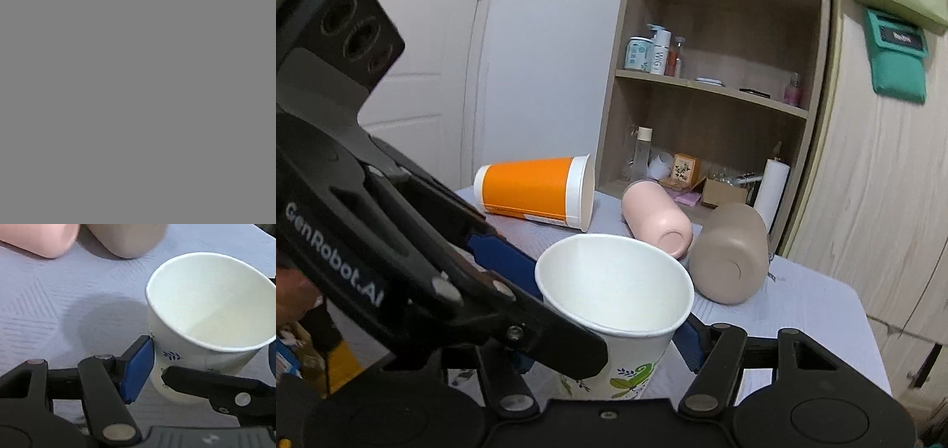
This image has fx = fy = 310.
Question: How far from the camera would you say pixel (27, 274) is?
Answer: 27.8 cm

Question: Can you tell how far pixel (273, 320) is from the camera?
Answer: 15.0 cm

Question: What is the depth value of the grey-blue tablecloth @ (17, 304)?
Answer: 25.2 cm

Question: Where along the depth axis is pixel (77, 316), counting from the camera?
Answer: 25.3 cm

